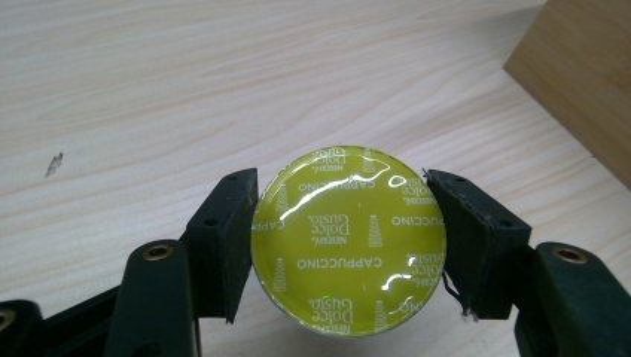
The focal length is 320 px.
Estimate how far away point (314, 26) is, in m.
0.254
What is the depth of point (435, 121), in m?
0.205
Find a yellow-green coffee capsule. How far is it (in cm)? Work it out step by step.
Pixel: (348, 226)
Edges: (252, 240), (444, 240)
Size in pixels = 444 - 252 = 192 px
Actual size ≈ 4.6 cm
Distance = focal length × actual size / size in pixels = 320 × 4.6 / 192 = 7.7 cm
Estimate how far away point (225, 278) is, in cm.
6.9
